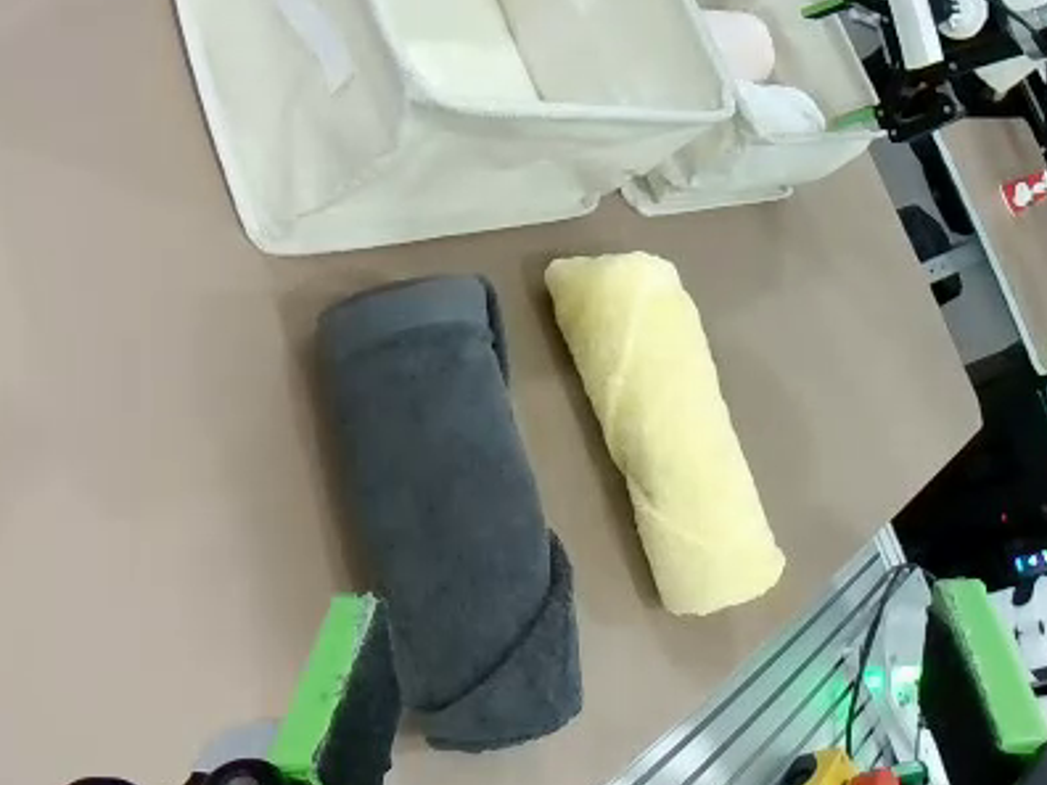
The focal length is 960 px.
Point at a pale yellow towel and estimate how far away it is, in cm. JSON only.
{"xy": [662, 426], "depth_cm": 53.8}
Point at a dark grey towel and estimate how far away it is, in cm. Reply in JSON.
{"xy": [450, 506], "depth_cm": 38.9}
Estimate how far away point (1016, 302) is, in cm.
194.0
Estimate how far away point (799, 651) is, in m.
0.92
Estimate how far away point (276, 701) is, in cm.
35.9
